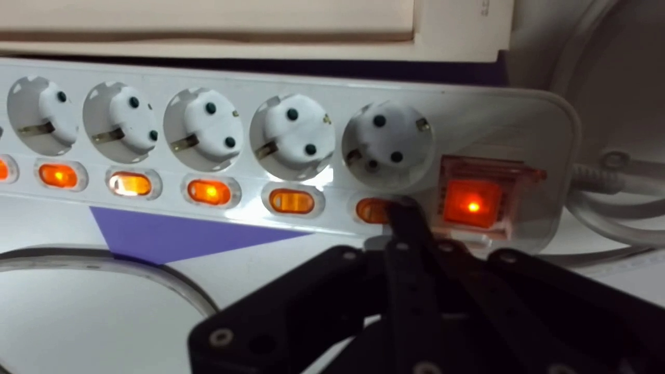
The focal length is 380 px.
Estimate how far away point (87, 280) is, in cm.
26.6
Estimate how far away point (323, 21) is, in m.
0.184
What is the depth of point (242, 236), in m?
0.233
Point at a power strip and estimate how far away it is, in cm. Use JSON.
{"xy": [483, 123], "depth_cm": 15.2}
